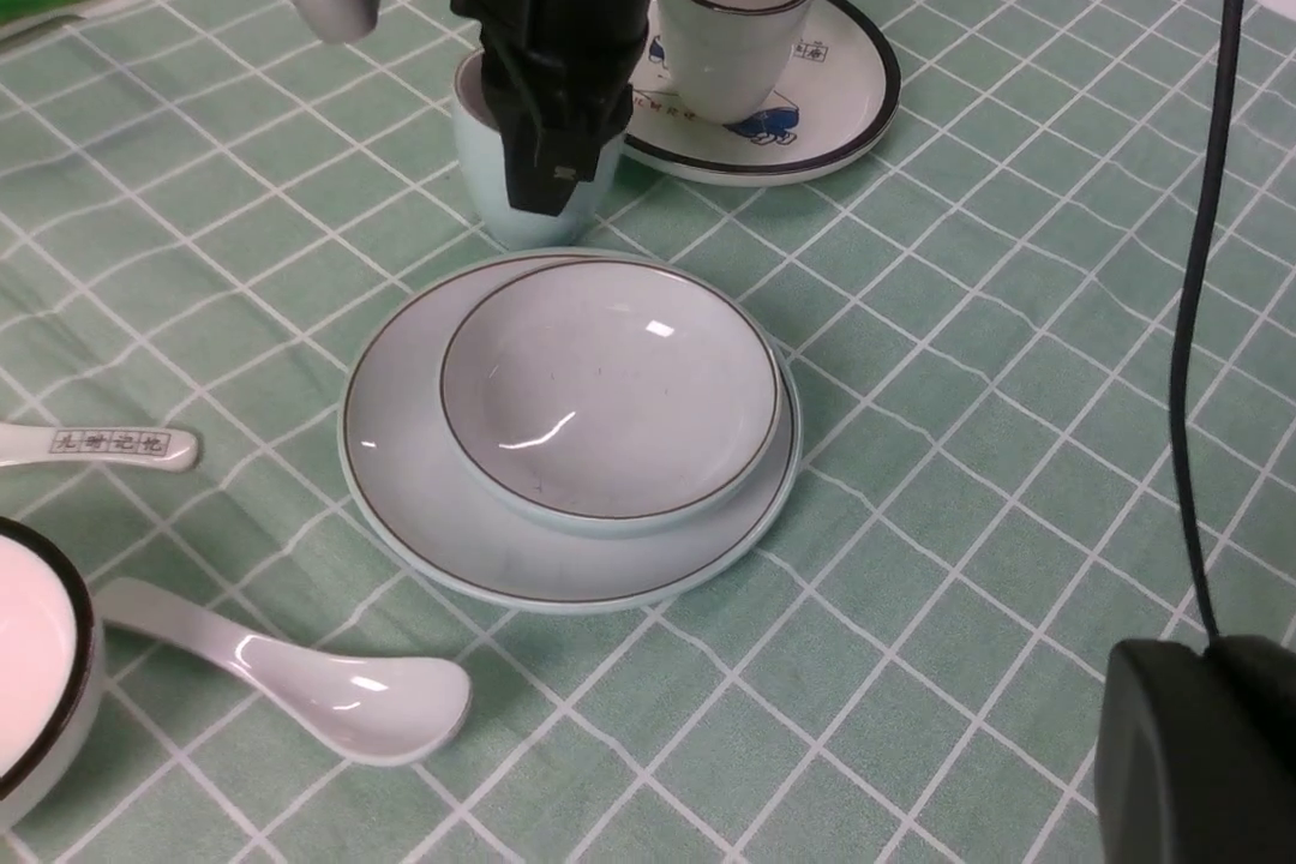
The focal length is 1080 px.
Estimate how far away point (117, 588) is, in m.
0.379
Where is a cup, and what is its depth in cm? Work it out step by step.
Pixel: (727, 37)
Endpoints: (665, 62), (786, 62)
Apparent span = 786 - 665 = 121 px
Physical span: about 6.2 cm
Depth = focal length * physical span / apparent span = 1080 * 6.2 / 121 = 55.3 cm
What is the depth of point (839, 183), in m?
0.571
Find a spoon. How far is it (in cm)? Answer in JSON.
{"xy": [381, 706], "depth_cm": 36.3}
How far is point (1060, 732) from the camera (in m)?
0.403
